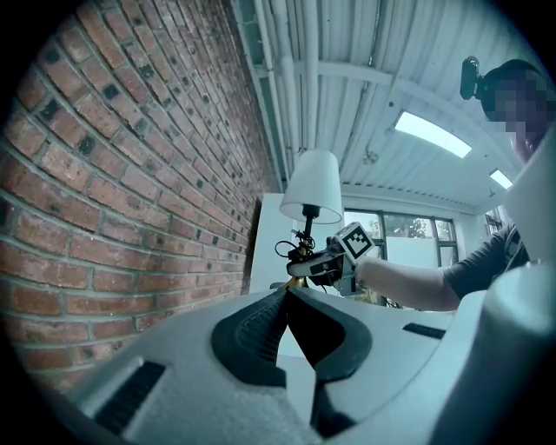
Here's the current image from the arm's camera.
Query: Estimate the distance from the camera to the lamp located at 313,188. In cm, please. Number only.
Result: 27.0
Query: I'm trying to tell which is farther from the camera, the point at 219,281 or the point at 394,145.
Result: point at 394,145
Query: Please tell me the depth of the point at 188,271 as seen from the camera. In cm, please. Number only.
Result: 39.9
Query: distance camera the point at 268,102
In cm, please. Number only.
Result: 96.1
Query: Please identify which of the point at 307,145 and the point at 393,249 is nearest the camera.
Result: point at 307,145
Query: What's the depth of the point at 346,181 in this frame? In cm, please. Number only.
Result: 227.1
